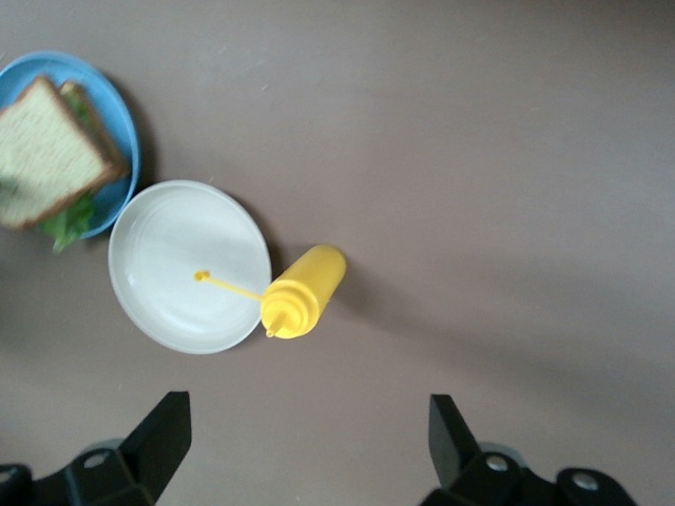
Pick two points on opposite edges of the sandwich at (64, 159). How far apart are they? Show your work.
True size ≈ 18.0 cm
Edge pixels: (64, 83), (64, 247)
Size in pixels = 247 − 83 = 164 px
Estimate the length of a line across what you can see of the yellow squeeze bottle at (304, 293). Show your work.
True size ≈ 4.4 cm
Edge pixels: (278, 278), (325, 305)
Size in pixels = √((325 − 278)² + (305 − 278)²) = 54 px
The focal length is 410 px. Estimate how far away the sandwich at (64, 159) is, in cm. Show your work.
Distance from the camera = focal length × true size ÷ size in pixels = 410 × 18.0 ÷ 164 = 45.0 cm
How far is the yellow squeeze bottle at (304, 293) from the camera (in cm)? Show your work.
Distance from the camera = focal length × true size ÷ size in pixels = 410 × 4.4 ÷ 54 = 33.4 cm
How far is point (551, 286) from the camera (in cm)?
40.8
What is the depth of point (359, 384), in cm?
47.4
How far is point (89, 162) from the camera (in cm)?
41.6
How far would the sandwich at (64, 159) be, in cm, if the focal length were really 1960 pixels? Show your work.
Distance from the camera = focal length × true size ÷ size in pixels = 1960 × 18.0 ÷ 164 = 215.1 cm
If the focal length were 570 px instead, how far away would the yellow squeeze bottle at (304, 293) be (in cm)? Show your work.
Distance from the camera = focal length × true size ÷ size in pixels = 570 × 4.4 ÷ 54 = 46.4 cm
